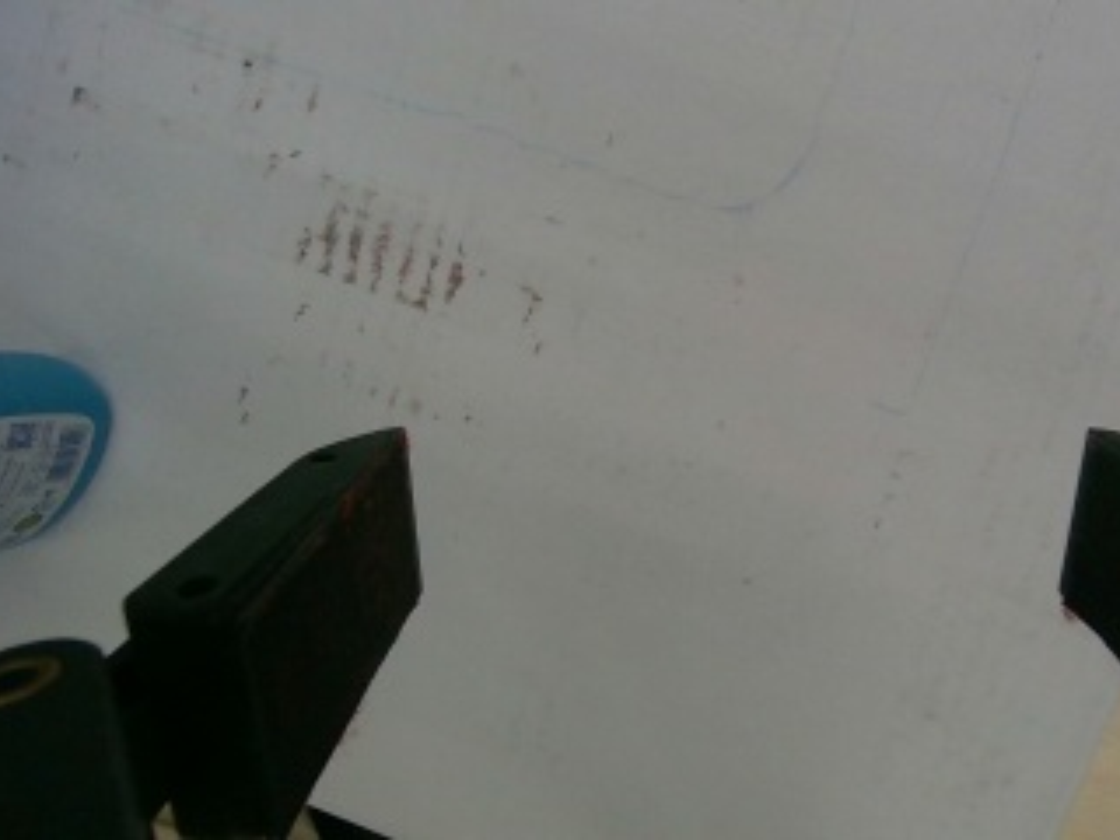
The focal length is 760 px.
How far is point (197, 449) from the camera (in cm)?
32.4
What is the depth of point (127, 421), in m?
0.33
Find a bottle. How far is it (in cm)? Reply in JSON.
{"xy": [15, 404], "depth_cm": 28.1}
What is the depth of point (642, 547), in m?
0.31
